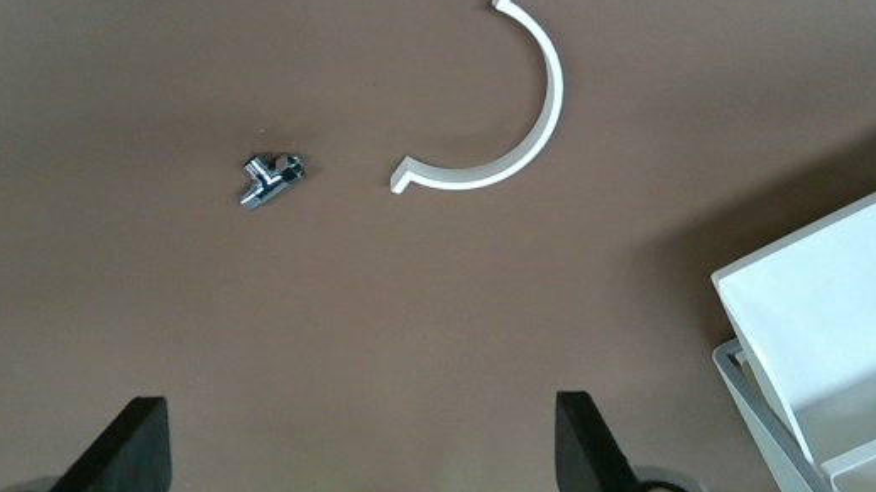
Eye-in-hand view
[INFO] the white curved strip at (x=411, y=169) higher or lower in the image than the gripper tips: higher
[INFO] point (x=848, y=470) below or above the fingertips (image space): below
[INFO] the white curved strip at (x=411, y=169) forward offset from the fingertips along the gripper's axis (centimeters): 37.7
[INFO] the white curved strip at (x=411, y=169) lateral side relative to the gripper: right
